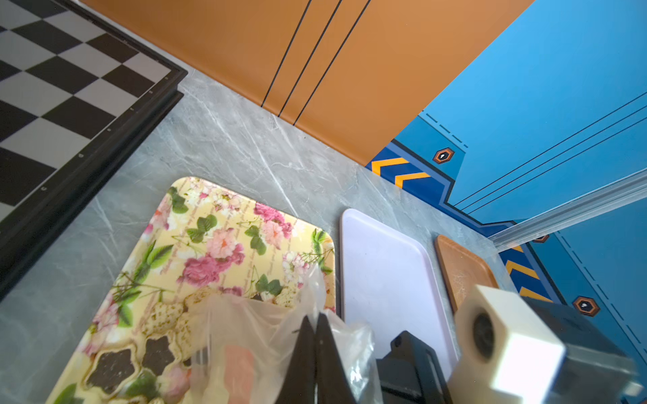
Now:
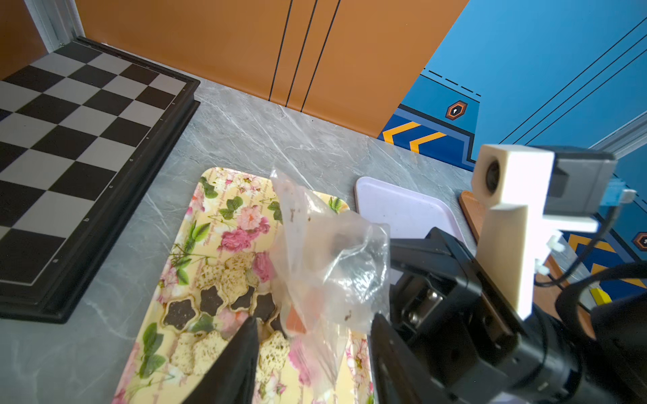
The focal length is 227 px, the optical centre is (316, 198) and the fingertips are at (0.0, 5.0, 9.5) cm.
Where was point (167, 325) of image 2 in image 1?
[91, 387]
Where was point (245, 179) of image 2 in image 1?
[224, 195]
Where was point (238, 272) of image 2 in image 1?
[199, 317]
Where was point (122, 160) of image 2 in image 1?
[68, 154]
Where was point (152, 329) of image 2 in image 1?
[69, 392]
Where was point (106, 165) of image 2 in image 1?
[43, 157]
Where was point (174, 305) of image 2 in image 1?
[107, 357]
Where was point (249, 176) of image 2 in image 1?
[228, 192]
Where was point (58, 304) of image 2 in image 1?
out of view
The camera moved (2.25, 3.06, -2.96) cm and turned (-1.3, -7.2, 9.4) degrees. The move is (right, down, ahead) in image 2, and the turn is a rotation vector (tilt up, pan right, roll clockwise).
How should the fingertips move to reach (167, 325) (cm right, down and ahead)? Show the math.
Same point in image 1: (91, 387)
Lens distortion: small
Corrected for the turn = (91, 387) rotated by (1.3, 7.2, -9.4) degrees = (173, 389)
Parallax in y = 389 - 325 = 64 px
Pixels from centre = 389 - 198 = 191 px
Depth = (focal length · move down - pixels from centre · move ahead) / parallax = (227 · 3.06 - 191 · (-2.96)) / 64 = (694.62 - (-565.36)) / 64 = 1259.98 / 64 = 19.7 cm
Right of the camera ≈ -12.9 cm
Down from the camera ≈ 10.4 cm
From the fingertips = (right, down, depth) - fingertips = (-12.9, 10.4, 19.7) - (0.0, 5.0, 9.5) = (-12.9, 5.4, 10.2) cm
Is that point where the fingertips would close? no
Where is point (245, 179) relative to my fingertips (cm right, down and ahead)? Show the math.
Same point in image 1: (224, 195)
Lens distortion: small
Corrected for the turn = (224, 195) rotated by (1.3, 7.2, -9.4) degrees = (256, 202)
Parallax in y = 202 - 179 = 23 px
Pixels from centre = 202 - 198 = 4 px
Depth = (focal length · move down - pixels from centre · move ahead) / parallax = (227 · 3.06 - 4 · (-2.96)) / 23 = (694.62 - (-11.84)) / 23 = 706.46 / 23 = 30.7 cm
Right of the camera ≈ -9.6 cm
Down from the camera ≈ -2.4 cm
From the fingertips = (right, down, depth) - fingertips = (-9.6, -2.4, 30.7) - (0.0, 5.0, 9.5) = (-9.6, -7.4, 21.2) cm
Is that point where the fingertips would close? no
